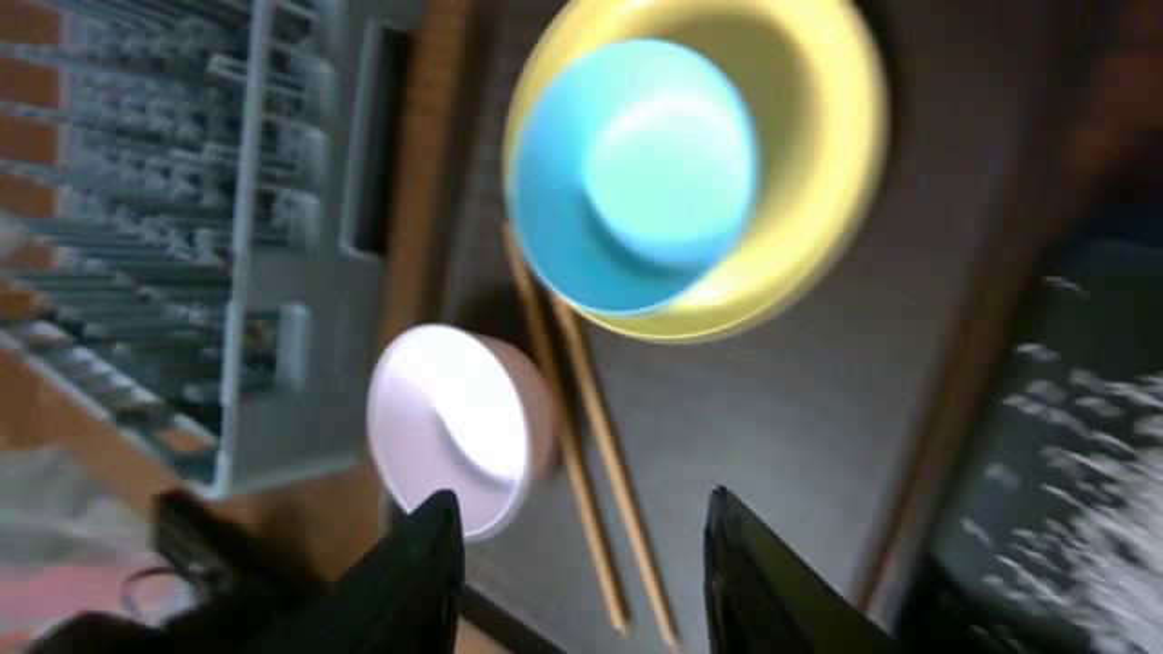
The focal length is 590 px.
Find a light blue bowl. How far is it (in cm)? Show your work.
Location: (636, 164)
Endpoints: (549, 86), (713, 266)
Size in pixels = sqrt((713 - 549)^2 + (266 - 86)^2) = 244 px
Real size ≈ 11.5 cm
Distance = focal length * real size / size in pixels = 590 * 11.5 / 244 = 27.8 cm
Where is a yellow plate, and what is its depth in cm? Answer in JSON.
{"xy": [789, 46], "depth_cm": 26.0}
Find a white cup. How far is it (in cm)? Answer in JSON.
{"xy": [458, 396], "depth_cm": 37.6}
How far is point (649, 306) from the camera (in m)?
0.259
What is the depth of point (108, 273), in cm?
59.0
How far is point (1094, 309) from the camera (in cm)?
21.5
